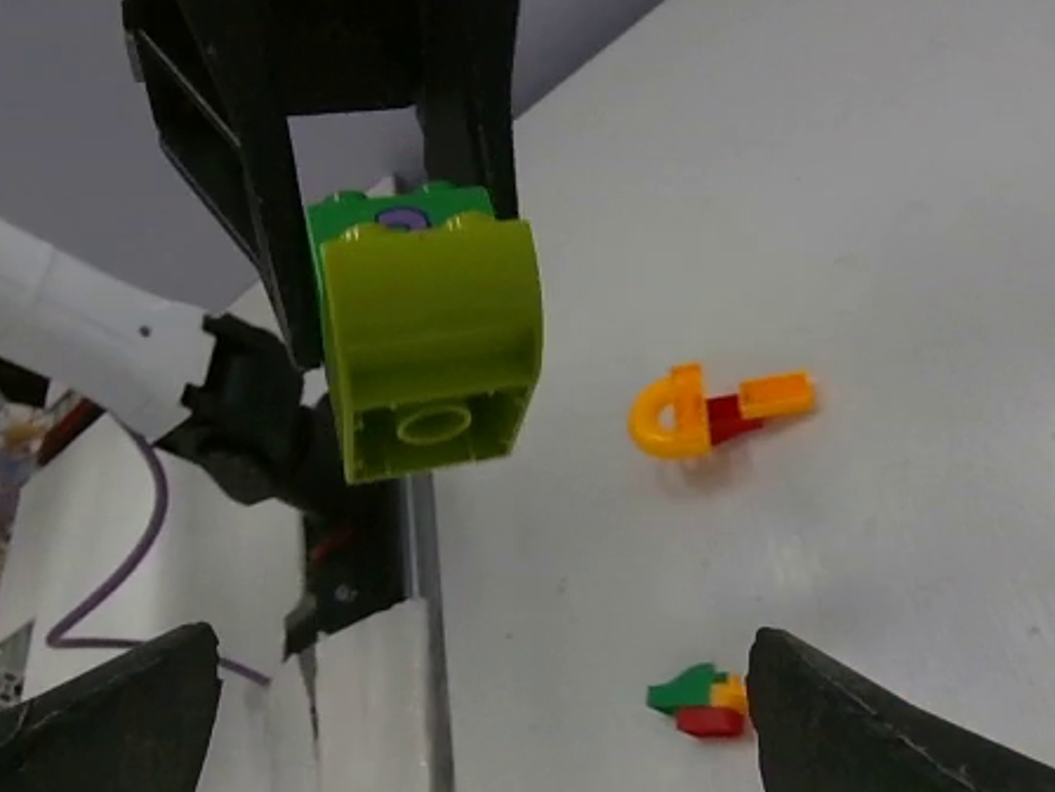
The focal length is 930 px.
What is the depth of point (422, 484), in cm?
59.4
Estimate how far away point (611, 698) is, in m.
0.441
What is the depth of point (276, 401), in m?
0.538
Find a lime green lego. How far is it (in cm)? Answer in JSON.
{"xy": [429, 281], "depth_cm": 13.7}
